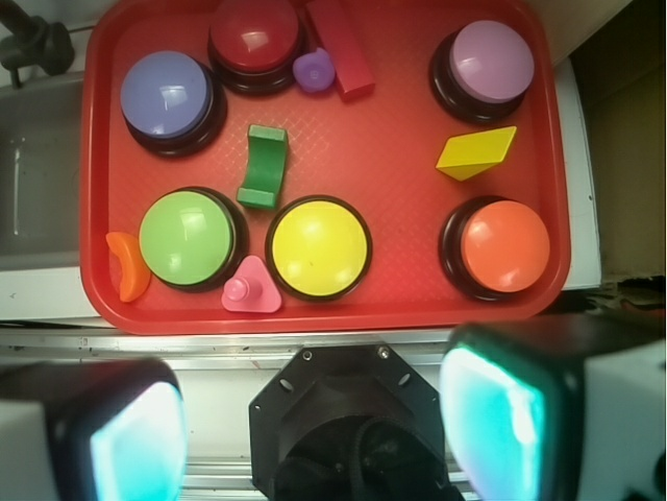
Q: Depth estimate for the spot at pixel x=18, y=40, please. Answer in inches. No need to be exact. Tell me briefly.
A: Its depth is about 11 inches.
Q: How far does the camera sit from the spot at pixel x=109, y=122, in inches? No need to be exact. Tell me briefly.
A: The camera is 12 inches from the spot at pixel x=109, y=122.
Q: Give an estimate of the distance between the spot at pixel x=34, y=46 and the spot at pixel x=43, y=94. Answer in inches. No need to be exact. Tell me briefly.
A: Somewhere around 2 inches.
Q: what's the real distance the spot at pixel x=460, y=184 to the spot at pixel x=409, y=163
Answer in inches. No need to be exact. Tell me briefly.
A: Roughly 2 inches in a straight line.
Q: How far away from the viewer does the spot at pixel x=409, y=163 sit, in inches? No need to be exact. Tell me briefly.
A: Maybe 12 inches.
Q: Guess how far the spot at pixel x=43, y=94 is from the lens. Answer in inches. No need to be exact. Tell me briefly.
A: 12 inches, roughly.
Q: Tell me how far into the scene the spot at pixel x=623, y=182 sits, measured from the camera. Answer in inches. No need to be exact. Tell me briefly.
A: Somewhere near 11 inches.
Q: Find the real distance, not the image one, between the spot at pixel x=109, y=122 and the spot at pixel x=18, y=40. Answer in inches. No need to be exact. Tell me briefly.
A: About 5 inches apart.
